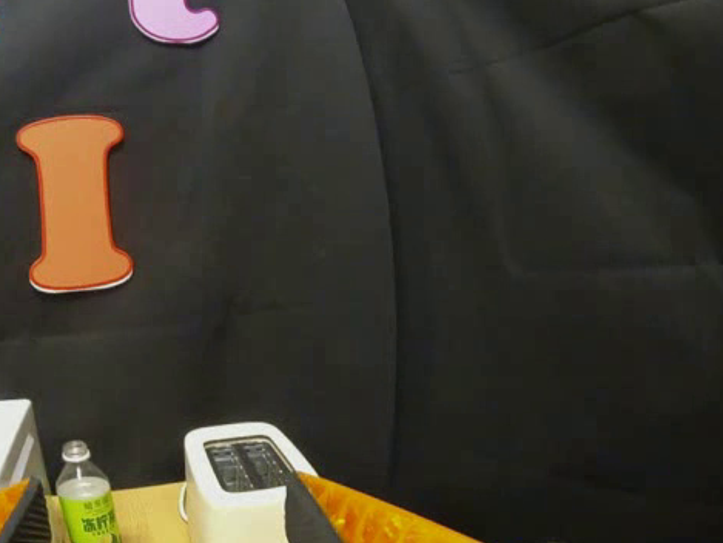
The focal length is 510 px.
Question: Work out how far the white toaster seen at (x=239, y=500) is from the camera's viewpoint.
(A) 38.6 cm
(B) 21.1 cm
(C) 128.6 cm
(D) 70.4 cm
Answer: A

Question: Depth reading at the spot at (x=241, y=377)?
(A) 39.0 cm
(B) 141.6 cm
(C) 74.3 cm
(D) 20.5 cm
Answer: C

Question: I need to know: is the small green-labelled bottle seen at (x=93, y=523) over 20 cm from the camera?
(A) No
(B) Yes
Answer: B

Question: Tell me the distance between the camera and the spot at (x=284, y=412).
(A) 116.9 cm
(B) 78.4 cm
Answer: B

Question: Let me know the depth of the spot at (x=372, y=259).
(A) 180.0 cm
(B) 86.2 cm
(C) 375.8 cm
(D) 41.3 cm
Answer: B

